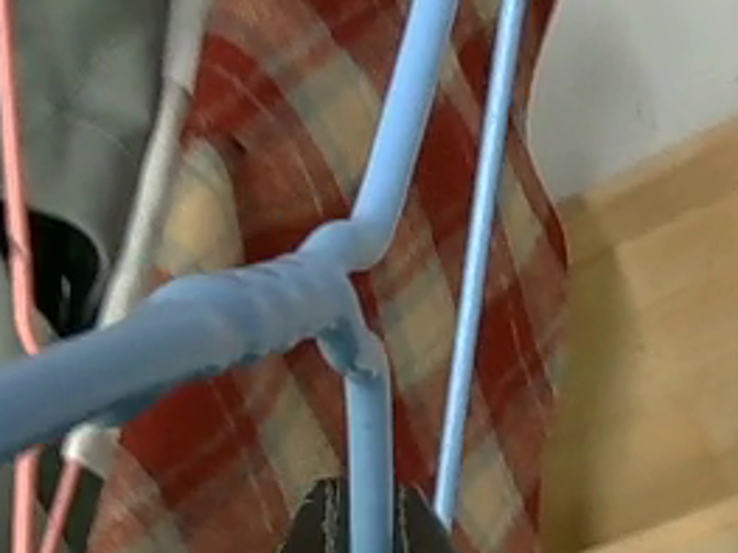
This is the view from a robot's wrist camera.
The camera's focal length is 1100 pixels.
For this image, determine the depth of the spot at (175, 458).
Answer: Approximately 31.9 cm
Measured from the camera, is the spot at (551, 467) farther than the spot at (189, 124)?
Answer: Yes
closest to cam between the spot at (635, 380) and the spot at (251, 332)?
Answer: The spot at (251, 332)
